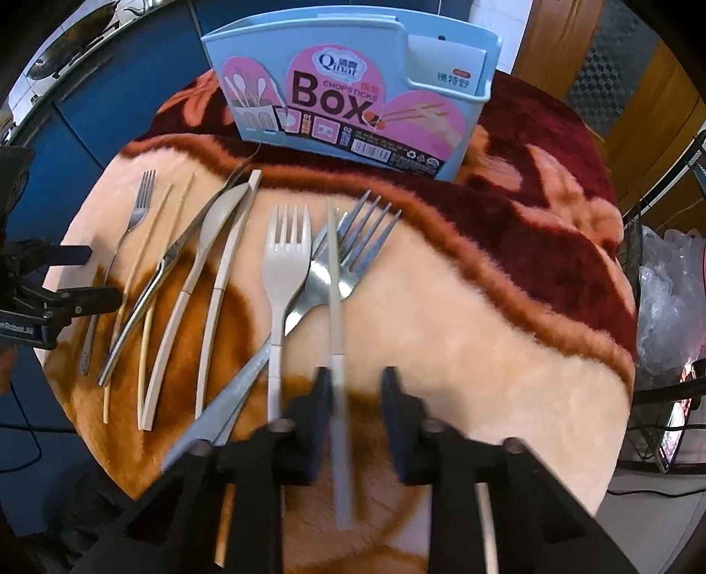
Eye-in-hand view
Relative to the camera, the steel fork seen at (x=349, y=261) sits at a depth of 5.6 in.
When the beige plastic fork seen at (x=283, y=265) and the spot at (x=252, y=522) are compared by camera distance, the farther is the beige plastic fork seen at (x=283, y=265).
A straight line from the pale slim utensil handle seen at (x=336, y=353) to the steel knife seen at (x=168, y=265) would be 4.6 in long.
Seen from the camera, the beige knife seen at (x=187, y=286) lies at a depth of 5.3 in.
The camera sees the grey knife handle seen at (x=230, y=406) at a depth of 4.7 in.
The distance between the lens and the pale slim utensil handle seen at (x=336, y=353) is 5.0 in.
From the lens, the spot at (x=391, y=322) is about 5.3 in away.
